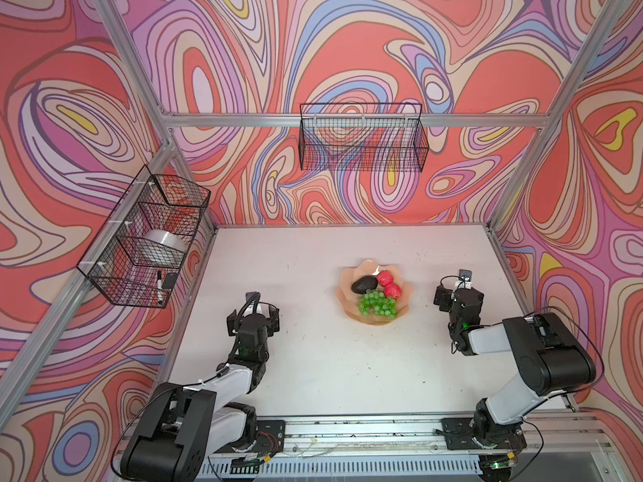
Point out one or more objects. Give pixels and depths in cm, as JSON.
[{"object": "silver tape roll", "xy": [171, 239], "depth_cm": 75.0}]
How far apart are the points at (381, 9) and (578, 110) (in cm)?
62.0
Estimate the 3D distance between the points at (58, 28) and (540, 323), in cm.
112.3
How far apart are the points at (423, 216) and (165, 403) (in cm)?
109.3
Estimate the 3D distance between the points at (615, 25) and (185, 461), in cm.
127.5
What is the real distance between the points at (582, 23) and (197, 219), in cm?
112.8
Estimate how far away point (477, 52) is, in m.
0.815
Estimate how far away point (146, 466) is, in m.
0.402
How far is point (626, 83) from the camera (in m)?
0.699
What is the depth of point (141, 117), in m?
0.840
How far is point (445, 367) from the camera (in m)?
0.867
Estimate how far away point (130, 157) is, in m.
0.795
